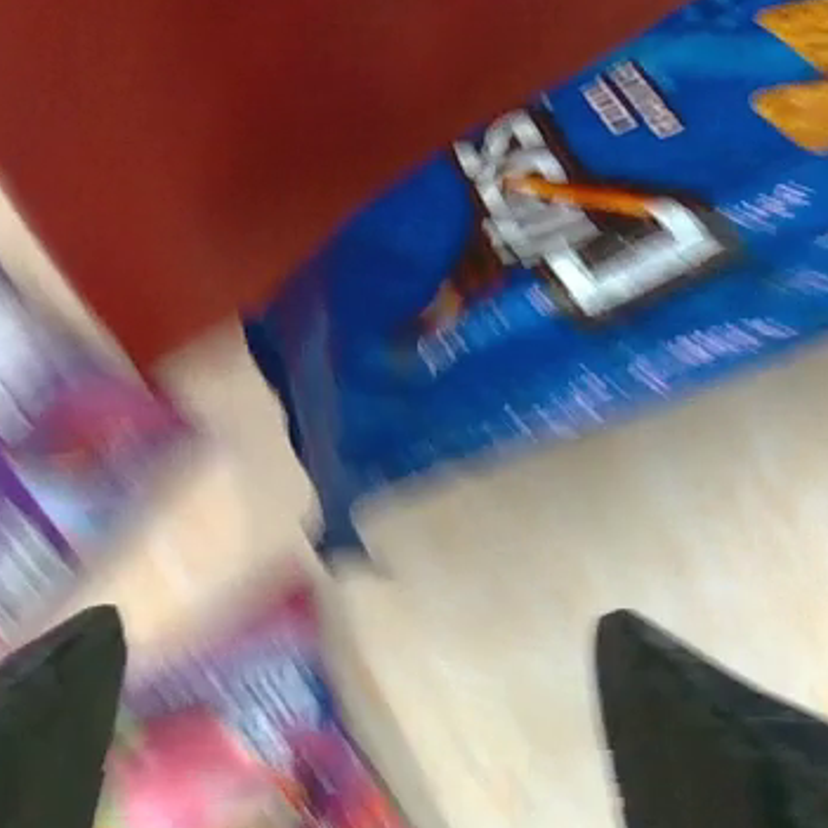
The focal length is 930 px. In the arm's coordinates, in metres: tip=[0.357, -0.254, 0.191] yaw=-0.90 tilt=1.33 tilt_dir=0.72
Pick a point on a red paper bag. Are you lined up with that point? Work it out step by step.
Red paper bag: pixel (298, 114)
Spot straight below the gripper: (477, 800)
Gap right in the picture ≈ -0.035 m
Gap up in the picture ≈ 0.199 m
Picture right, in the arm's axes = (cos(yaw), sin(yaw)) = (cos(-0.90), sin(-0.90)) = (0.622, -0.783)
Picture up, in the arm's axes = (-sin(yaw), cos(yaw)) = (0.783, 0.622)
Move = gap right × picture right + gap up × picture up = -0.035 × (0.622, -0.783) + 0.199 × (0.783, 0.622) = (0.134, 0.151) m
Target = tip + move = (0.357, -0.254) + (0.134, 0.151) = (0.491, -0.103) m
Length of the move = √(0.134² + 0.151²) = 0.202 m
Lined up (within 0.02 m)? 0.202 ≥ 0.02, so no
